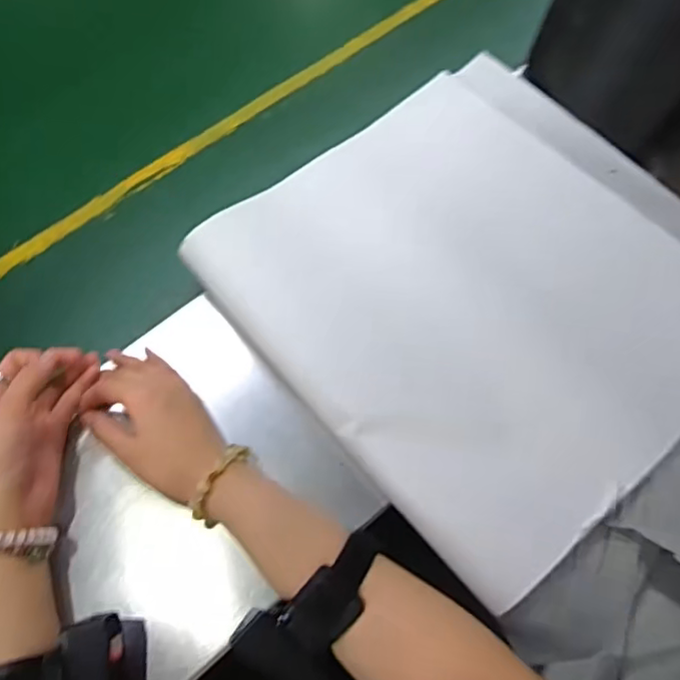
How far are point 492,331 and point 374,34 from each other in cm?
40.9

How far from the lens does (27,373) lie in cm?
40.1

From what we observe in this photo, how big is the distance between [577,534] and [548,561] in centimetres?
2.7

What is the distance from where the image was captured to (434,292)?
533mm

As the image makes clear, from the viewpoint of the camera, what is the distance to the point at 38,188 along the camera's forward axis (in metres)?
0.87

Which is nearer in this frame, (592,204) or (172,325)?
(592,204)

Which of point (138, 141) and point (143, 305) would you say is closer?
point (143, 305)

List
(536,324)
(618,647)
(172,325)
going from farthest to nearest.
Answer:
(618,647)
(172,325)
(536,324)

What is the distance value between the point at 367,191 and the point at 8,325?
35.9 cm

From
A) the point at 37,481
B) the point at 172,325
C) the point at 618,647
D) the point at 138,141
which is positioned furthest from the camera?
the point at 138,141

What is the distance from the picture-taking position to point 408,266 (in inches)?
21.19

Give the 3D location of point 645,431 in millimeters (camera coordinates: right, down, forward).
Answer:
(214, 64, 474)

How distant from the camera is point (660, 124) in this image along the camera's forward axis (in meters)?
0.57

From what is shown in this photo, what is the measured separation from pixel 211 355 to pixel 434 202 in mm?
319

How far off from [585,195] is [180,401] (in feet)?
1.23

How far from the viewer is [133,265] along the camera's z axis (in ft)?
2.02

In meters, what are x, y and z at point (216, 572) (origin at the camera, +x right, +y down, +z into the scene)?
(-0.157, 0.286, 0.752)

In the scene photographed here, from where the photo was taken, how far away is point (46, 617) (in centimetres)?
39.4

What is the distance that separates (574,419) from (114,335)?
0.43 metres

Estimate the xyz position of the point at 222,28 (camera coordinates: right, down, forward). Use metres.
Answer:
(-0.204, -0.530, 1.007)

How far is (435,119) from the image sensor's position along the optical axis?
56.5 centimetres

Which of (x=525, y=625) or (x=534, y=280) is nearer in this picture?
(x=534, y=280)

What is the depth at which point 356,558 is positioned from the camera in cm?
39.9
